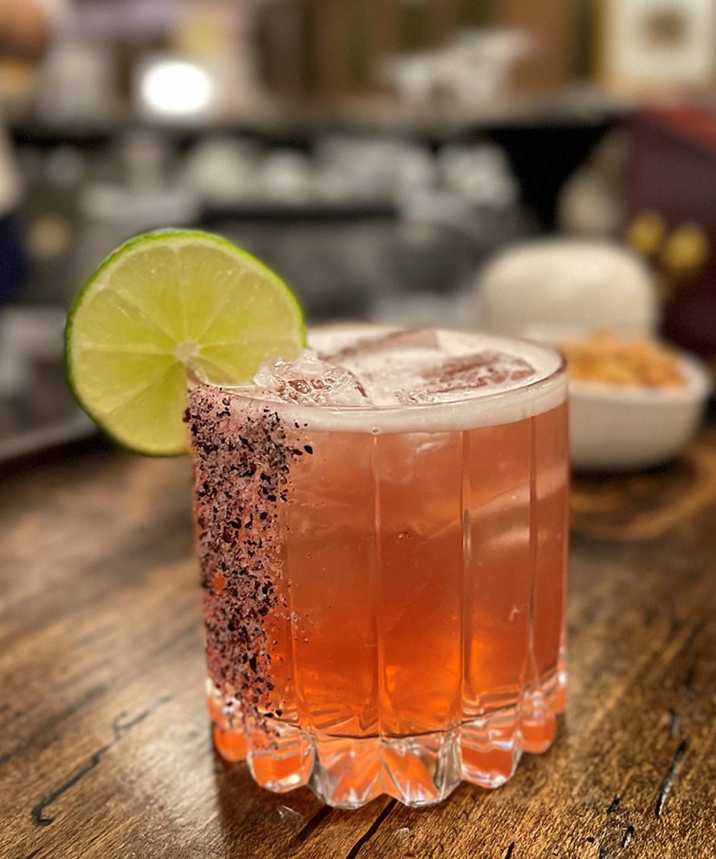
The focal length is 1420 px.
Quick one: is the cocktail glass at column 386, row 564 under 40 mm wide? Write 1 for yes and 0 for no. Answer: 0
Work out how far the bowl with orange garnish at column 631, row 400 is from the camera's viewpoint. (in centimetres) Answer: 53.8
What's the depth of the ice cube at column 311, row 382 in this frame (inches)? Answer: 12.6
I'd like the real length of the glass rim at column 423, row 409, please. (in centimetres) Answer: 8.0
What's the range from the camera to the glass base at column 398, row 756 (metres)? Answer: 0.325
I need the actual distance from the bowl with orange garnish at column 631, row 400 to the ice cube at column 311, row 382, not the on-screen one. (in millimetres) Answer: 247
